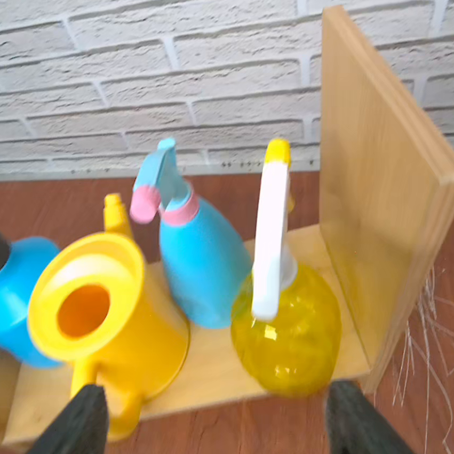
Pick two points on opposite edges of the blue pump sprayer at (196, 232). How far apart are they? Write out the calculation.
Real span: about 6.0 cm
Opposite edges: (160, 251), (224, 218)
Span in pixels = sqrt((224 - 160)^2 + (251 - 218)^2) = 72 px
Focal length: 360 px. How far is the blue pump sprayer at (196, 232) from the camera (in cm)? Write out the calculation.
Depth = focal length * real span / span in pixels = 360 * 6.0 / 72 = 30.0 cm
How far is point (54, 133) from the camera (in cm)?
61.4
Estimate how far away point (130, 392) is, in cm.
30.3
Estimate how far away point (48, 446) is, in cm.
7.2
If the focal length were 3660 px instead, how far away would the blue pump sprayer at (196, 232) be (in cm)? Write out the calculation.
Depth = focal length * real span / span in pixels = 3660 * 6.0 / 72 = 305.0 cm
